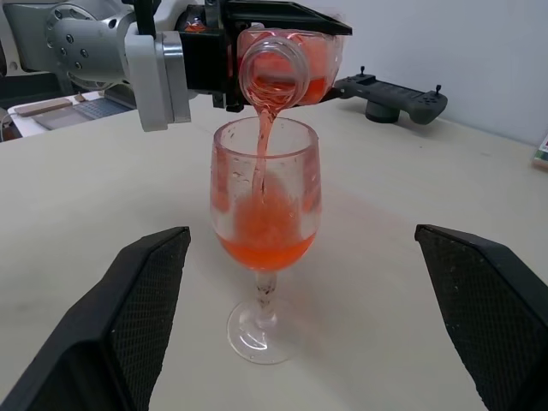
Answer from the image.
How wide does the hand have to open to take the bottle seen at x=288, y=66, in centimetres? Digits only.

4.1

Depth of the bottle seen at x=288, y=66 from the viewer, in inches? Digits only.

6.9

